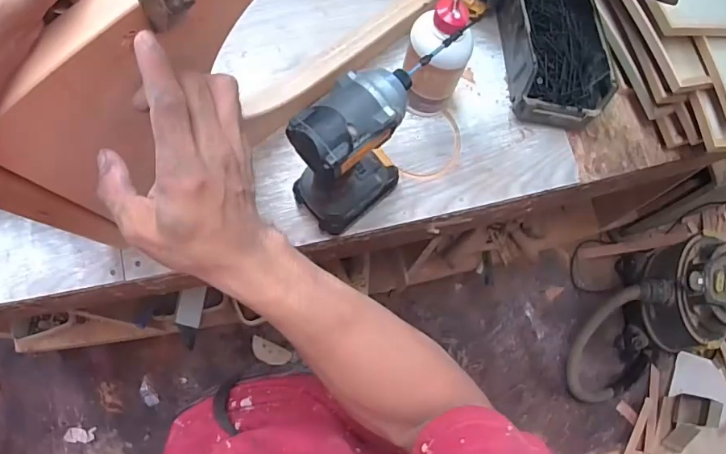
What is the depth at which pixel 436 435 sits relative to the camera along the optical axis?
1.123 feet

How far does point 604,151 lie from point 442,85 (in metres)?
0.282

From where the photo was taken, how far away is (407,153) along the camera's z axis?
619 millimetres

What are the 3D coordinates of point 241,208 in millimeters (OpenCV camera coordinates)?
(-76, -12, 307)

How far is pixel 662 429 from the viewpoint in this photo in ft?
4.441

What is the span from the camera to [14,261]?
0.542m

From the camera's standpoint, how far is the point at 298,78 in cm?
57.4

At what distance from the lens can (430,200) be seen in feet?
1.990

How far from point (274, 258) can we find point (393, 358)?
0.371 feet

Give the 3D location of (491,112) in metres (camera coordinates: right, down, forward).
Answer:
(0.180, -0.150, 0.649)

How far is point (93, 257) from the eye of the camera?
55.5 centimetres

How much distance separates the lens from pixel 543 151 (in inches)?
25.18

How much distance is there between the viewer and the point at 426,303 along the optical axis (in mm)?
1406

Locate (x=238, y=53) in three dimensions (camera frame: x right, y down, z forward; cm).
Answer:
(-16.0, -23.9, 63.5)
